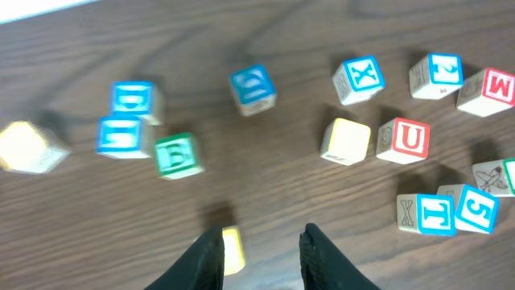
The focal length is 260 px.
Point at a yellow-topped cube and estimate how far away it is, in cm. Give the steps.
Position in the image: (33, 151)
Opposite edges: (31, 173), (36, 127)
Apparent size = √((36 - 31)² + (173 - 127)²) = 46 px
True size ≈ 3.9 cm
Depth = focal length · true size / apparent size = 260 · 3.9 / 46 = 22.0 cm
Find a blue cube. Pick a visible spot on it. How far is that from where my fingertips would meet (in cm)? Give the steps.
Where the fingertips would meet: pixel (256, 237), depth ≈ 9.5 cm
Blue cube: pixel (253, 89), depth ≈ 22.1 cm
Forward = object depth - fingertip depth = 22.1 - 9.5 = 12.6 cm
Right of the fingertips ≈ -0.4 cm
Down from the fingertips ≈ -8.1 cm
Total distance = √(forward² + right² + down²) = √(12.6² + (-0.4)² + (-8.1)²) = 15.0 cm
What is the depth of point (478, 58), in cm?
26.9
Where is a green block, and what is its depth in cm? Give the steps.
Position in the image: (178, 162)
Opposite edges: (156, 163), (197, 150)
Apparent size = √((197 - 156)² + (163 - 150)²) = 43 px
True size ≈ 3.4 cm
Depth = focal length · true size / apparent size = 260 · 3.4 / 43 = 20.6 cm
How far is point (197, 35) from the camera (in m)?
0.264
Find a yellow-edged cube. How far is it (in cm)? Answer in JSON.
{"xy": [348, 134], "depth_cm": 21.4}
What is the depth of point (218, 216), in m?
0.228
